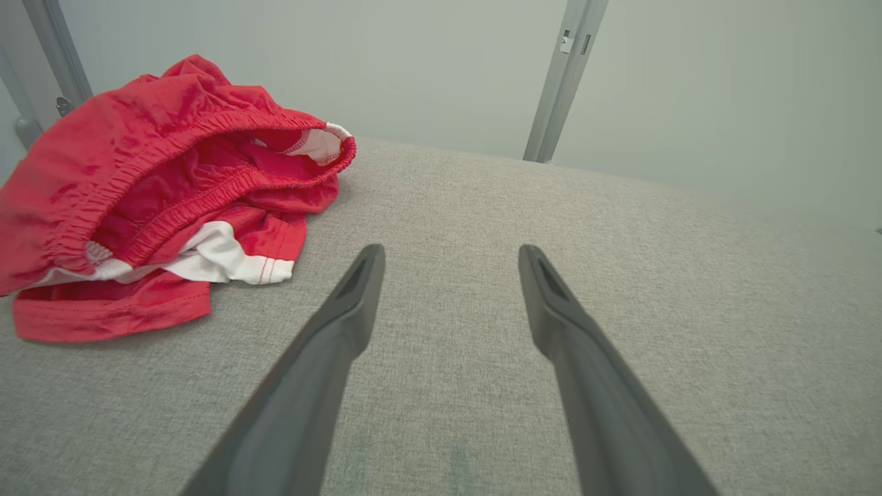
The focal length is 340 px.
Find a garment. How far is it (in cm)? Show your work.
Position in the image: (159, 192)
Endpoints: (120, 87), (210, 293)
Span in pixels = √((210 - 120)² + (293 - 87)²) = 225 px
True span ≈ 12.8 cm
Distance = focal length × true span / span in pixels = 340 × 12.8 / 225 = 19.3 cm
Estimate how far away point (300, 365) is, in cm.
6.8
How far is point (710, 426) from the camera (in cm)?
17.7
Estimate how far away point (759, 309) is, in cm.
25.2
